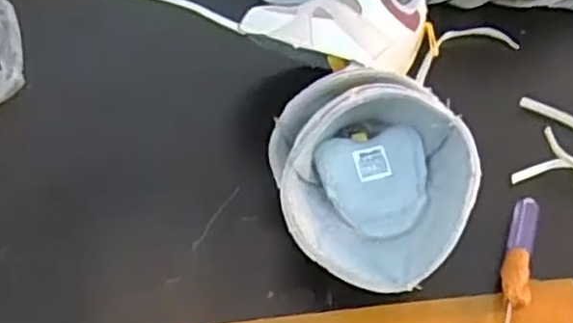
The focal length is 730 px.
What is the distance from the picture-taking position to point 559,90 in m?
0.614

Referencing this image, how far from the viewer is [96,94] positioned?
2.176 ft

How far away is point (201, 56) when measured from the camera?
68.6 cm

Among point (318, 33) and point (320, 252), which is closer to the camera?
point (320, 252)

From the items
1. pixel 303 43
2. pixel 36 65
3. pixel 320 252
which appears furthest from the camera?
pixel 36 65

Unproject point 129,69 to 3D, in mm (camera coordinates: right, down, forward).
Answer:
(-144, -84, 673)

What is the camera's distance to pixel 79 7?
2.170 feet

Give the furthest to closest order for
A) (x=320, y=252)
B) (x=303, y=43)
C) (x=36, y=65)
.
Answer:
(x=36, y=65), (x=303, y=43), (x=320, y=252)

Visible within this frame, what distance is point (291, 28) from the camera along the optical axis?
509 millimetres

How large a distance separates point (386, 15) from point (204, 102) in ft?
0.777

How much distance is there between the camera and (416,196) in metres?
0.451

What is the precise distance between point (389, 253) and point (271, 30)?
0.583ft

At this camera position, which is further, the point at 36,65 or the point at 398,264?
the point at 36,65

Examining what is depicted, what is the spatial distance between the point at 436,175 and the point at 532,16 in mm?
320

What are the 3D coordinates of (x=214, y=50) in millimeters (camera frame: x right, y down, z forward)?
(-67, -104, 688)

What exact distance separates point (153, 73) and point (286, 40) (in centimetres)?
21.4

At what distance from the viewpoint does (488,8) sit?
27.65 inches

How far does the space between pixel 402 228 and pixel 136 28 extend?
35.2cm

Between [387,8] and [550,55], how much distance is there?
0.225m

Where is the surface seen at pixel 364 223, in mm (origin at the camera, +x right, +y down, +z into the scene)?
(47, 38, 445)

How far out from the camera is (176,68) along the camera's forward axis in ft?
2.240

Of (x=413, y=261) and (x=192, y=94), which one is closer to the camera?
(x=413, y=261)

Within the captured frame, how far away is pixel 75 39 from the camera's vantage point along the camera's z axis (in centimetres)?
65.7
